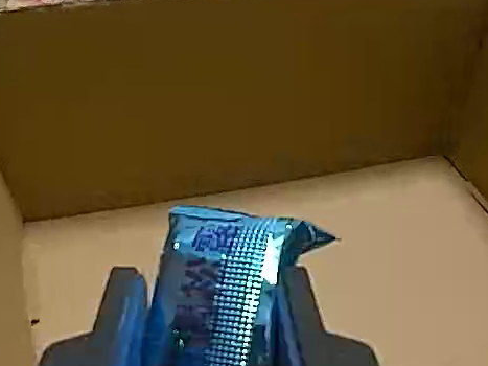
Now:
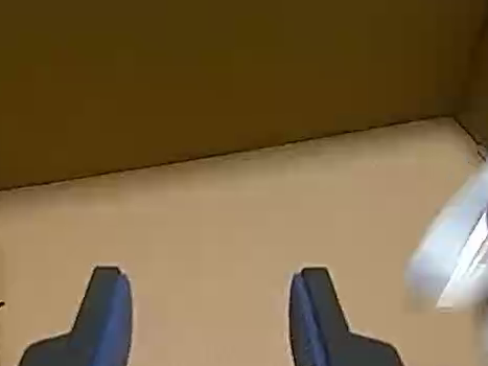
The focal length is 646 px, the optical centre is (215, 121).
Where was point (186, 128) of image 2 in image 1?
[201, 165]
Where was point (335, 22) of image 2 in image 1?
[335, 71]
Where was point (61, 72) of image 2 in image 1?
[92, 115]
